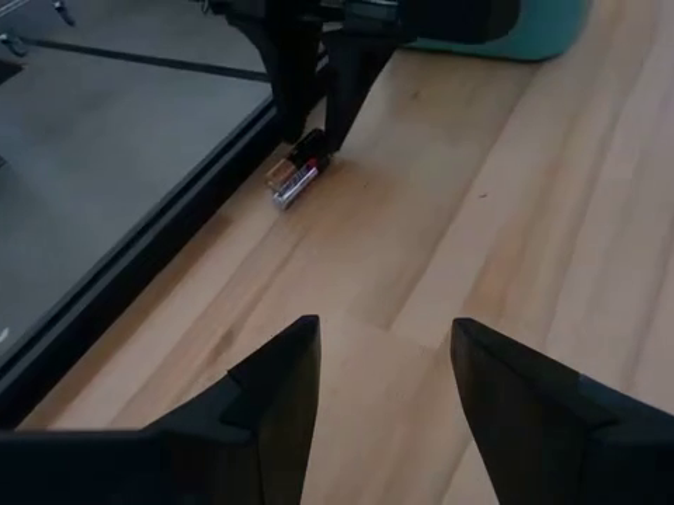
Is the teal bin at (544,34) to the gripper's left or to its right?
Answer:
It's right for the teal bin at (544,34).
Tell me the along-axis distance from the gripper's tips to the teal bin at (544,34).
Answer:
About 21.7cm.
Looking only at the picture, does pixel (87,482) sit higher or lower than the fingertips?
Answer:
Pixel (87,482) is lower in the picture.
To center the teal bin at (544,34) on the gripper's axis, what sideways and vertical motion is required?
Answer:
Go 11.5cm right and 9.0cm up.
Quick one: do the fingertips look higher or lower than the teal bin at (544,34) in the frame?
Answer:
The fingertips are lower in the frame.
